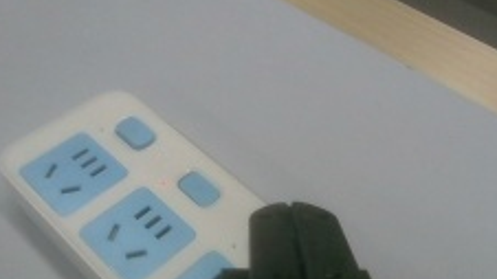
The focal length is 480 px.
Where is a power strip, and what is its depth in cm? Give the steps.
Position in the image: (141, 207)
Opposite edges: (80, 267), (196, 150)
Apparent size = sqrt((196 - 80)^2 + (267 - 150)^2) = 165 px
Physical size ≈ 7.1 cm
Distance = focal length * physical size / apparent size = 480 * 7.1 / 165 = 20.7 cm
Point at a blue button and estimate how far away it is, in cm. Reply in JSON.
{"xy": [196, 185], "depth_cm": 20.5}
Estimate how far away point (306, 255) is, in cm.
9.0
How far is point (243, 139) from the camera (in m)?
0.262
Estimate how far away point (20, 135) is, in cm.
25.0
